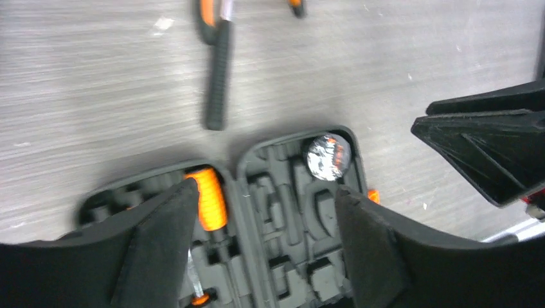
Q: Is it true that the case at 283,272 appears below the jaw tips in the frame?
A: Yes.
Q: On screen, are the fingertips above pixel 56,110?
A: No.
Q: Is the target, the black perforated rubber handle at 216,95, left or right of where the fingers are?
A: Left.
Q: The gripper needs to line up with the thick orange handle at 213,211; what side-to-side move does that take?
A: Left: 5 cm.
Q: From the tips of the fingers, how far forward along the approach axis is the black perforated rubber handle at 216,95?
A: 14 cm.
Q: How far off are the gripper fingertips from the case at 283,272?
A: 21 cm.
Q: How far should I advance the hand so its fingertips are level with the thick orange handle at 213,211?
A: 5 cm.
